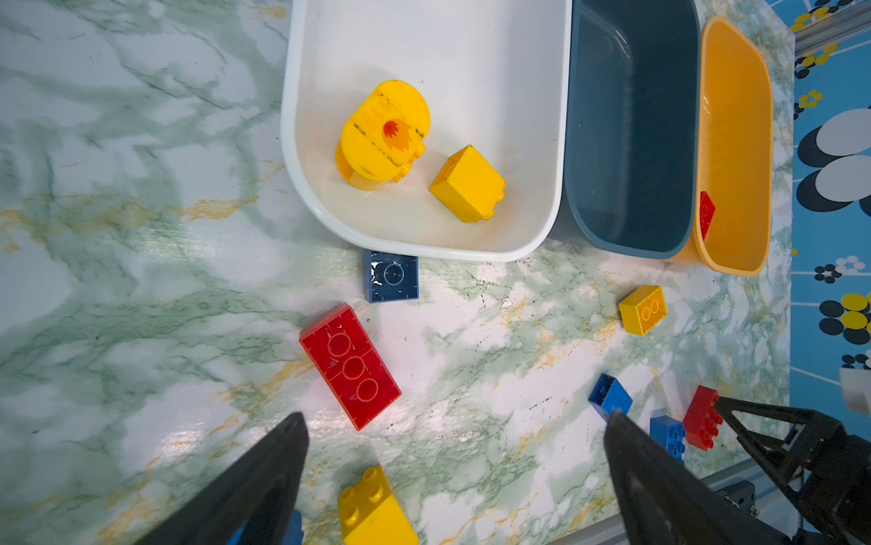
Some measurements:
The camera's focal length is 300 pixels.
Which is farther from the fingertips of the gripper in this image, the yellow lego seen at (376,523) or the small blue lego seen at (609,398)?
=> small blue lego
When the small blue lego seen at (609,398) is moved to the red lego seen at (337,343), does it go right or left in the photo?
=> left
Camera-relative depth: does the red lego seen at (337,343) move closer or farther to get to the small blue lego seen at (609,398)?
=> farther
